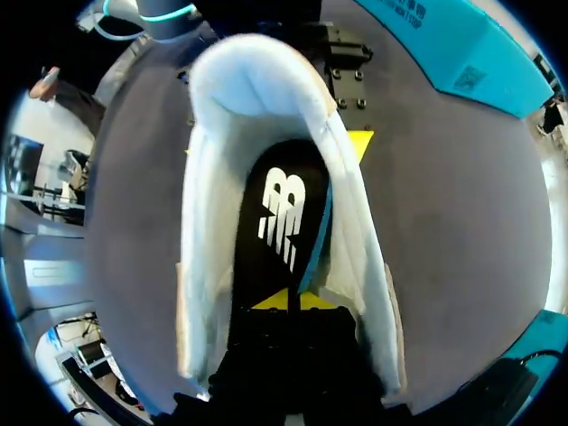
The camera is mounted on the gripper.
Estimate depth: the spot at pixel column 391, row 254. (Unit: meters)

0.135 m.

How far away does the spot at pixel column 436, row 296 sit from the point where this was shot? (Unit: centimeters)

Looks like 12.0 cm.

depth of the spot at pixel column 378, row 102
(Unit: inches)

6.0 in, roughly.

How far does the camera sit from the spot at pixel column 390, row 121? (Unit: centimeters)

The spot at pixel column 390, row 121 sits about 14.8 cm away.

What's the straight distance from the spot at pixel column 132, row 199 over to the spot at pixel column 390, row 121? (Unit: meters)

They're about 0.315 m apart.

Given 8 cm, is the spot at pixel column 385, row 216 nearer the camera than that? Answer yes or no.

no

